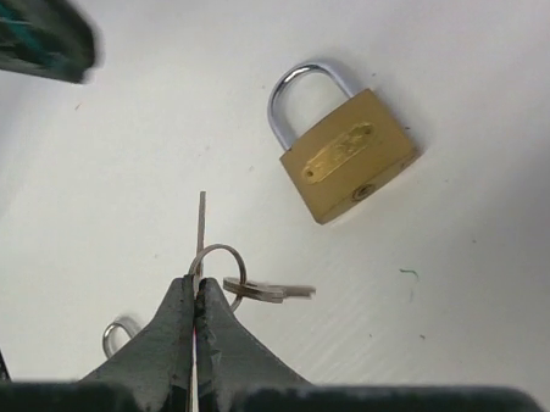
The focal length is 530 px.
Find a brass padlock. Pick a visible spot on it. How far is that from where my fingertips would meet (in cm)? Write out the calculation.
Where the fingertips would meet: at (195, 288), depth ~ 15.0 cm
Brass padlock: at (356, 150), depth ~ 29.3 cm
Forward = object depth - fingertip depth = 29.3 - 15.0 = 14.3 cm
Right of the fingertips ~ 8.8 cm
Down from the fingertips ~ -6.0 cm
Distance = sqrt(forward**2 + right**2 + down**2) = sqrt(14.3**2 + 8.8**2 + (-6.0)**2) = 17.8 cm
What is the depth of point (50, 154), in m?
0.496
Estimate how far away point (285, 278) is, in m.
0.321
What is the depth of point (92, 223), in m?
0.440
